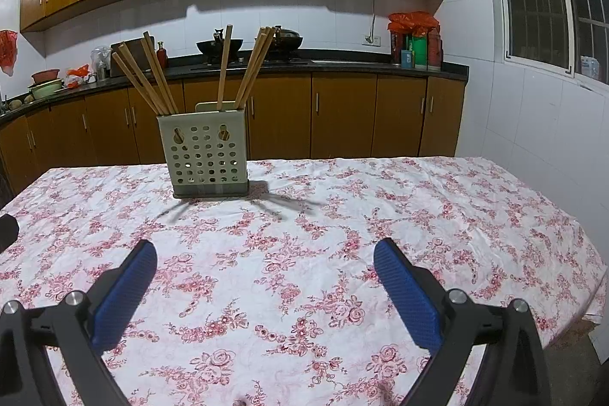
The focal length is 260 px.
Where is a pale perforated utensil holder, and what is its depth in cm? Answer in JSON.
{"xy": [204, 143], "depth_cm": 38.6}
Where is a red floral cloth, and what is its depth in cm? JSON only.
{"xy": [266, 326], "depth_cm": 21.2}
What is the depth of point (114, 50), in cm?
177.0
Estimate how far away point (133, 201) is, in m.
0.413
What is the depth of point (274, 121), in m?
1.552
